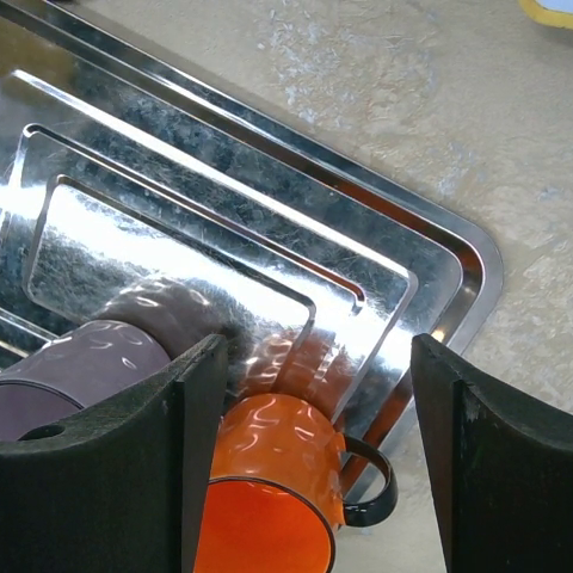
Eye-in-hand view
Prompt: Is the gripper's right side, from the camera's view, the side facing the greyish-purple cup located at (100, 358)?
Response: no

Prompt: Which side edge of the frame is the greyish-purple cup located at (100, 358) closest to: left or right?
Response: left

